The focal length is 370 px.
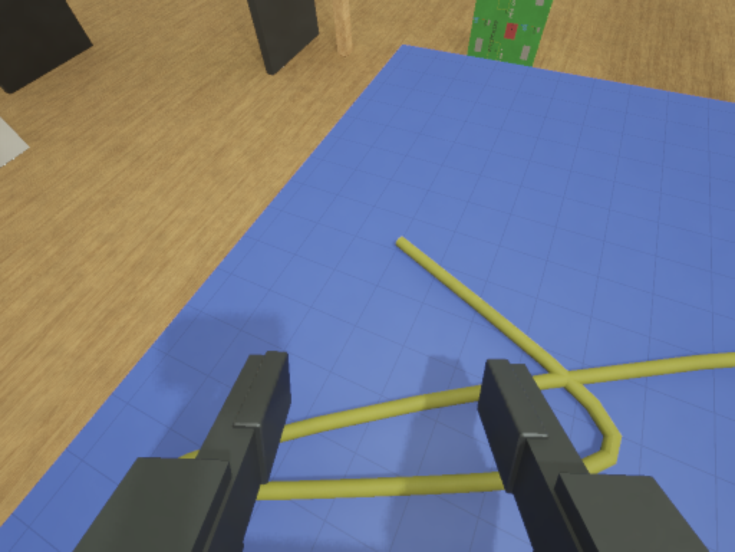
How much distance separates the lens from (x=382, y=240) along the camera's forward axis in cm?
22.5

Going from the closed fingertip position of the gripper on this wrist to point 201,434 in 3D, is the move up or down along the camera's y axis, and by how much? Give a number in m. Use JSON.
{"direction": "down", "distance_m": 0.031}

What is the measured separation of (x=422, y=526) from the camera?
14.5 centimetres

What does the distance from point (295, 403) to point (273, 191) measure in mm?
1489

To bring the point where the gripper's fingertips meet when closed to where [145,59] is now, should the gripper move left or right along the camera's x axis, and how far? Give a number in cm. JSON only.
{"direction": "left", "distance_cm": 135.3}

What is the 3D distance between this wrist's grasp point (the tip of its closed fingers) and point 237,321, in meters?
0.096

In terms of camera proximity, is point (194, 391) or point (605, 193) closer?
point (194, 391)

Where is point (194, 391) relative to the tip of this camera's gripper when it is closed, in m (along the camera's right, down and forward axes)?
(-0.090, 0.015, 0.035)

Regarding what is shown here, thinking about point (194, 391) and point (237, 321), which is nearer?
point (194, 391)

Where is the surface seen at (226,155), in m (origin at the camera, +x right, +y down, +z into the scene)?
(-0.650, -0.551, 1.704)

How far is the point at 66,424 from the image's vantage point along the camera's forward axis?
1067mm

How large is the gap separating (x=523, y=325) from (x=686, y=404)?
7.4 cm

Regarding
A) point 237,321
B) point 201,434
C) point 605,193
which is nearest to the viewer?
point 201,434

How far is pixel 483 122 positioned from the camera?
283 mm

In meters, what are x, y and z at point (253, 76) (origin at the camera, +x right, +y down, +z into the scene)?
(-0.640, -1.115, 2.078)

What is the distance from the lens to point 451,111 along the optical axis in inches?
11.56

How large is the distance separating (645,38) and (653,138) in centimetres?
261.7

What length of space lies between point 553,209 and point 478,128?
0.296ft

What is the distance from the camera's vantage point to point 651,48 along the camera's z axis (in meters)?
2.043

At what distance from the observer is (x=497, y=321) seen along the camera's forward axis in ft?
0.606

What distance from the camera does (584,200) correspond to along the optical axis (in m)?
0.235

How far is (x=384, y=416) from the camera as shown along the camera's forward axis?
0.163 meters

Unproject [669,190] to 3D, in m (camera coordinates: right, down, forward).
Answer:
(0.192, -0.054, 0.236)

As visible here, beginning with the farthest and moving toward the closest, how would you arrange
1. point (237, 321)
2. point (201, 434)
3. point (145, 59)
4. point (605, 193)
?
point (145, 59), point (605, 193), point (237, 321), point (201, 434)

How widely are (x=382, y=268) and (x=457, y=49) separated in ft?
7.792

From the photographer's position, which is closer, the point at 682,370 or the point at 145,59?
the point at 682,370

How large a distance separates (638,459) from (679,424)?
0.026 metres
